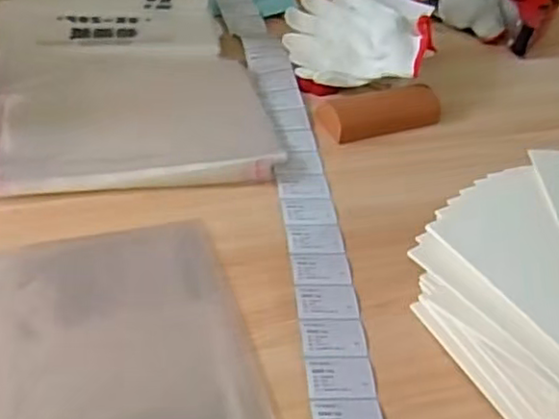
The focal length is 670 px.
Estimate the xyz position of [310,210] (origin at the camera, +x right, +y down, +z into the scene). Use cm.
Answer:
(3.4, 0.1, 73.2)

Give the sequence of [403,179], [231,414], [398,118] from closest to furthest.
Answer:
[231,414]
[403,179]
[398,118]

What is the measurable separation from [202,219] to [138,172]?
0.325ft

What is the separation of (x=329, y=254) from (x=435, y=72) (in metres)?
0.403

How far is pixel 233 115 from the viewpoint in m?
0.815

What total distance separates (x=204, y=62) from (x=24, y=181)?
30.0 cm

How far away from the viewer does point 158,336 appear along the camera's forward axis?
59.2 cm

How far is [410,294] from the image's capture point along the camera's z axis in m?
0.653

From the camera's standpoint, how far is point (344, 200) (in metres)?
0.747

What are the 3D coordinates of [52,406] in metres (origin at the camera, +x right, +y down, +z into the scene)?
(-0.178, 0.155, 0.532)

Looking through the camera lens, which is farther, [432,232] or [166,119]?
[166,119]

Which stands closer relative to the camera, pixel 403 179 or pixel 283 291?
pixel 283 291

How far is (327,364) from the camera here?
0.598 m

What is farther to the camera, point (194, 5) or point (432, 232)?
point (194, 5)

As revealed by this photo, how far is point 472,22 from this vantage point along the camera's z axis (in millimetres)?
1030

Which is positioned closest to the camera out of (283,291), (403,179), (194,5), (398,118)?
(283,291)

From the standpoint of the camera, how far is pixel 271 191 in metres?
0.738

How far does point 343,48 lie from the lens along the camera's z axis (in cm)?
87.9

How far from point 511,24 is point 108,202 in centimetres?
68.2

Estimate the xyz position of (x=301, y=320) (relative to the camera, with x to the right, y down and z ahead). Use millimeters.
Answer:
(21, 103, 627)

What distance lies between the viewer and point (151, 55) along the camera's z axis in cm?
87.8

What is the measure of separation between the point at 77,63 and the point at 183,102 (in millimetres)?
147

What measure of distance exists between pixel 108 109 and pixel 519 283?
20.13 inches
